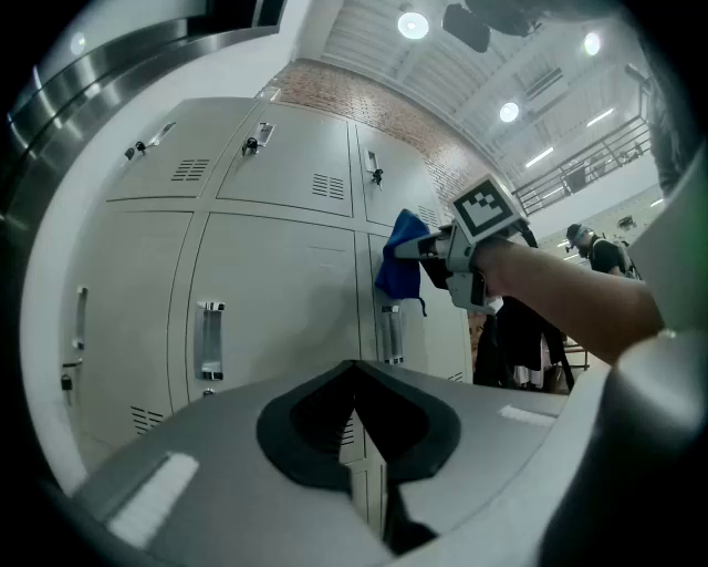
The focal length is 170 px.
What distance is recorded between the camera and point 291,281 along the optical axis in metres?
0.249

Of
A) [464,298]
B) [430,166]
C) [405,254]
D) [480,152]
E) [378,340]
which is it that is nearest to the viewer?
[464,298]

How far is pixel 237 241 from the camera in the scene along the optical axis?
0.753 feet

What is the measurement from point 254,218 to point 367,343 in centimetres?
28.5

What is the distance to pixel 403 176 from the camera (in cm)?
44.4

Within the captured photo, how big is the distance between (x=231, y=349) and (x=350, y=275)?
217 millimetres

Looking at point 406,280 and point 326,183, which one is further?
point 326,183

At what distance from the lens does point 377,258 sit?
1.059 feet

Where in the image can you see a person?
(603, 253)

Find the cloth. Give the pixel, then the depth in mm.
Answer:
(398, 277), 273 mm

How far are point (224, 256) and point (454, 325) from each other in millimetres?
485

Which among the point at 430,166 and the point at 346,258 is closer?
the point at 346,258

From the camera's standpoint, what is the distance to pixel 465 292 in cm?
19.2

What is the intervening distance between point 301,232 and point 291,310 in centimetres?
13.5

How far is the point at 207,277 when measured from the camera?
7.88 inches

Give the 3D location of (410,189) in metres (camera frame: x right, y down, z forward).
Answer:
(0.165, -0.269, 0.437)

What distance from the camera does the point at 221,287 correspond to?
20.6 cm

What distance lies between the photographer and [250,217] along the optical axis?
0.246 metres

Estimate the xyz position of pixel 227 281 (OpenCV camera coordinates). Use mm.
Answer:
(-186, 0, 211)
